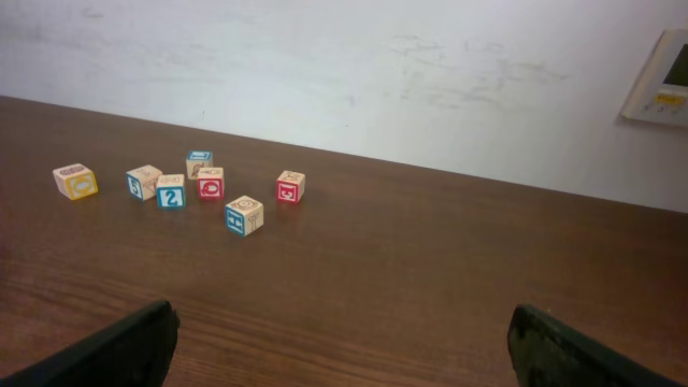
Query: Measure the sideways offset of the red-faced cube seen at [292, 178] from the jaws. Use mm. Number only. Positive means right.
Result: -66
Query: Going 600 mm along the direction the fingers point: short of the red-faced cube seen at [292, 178] still?
Result: no
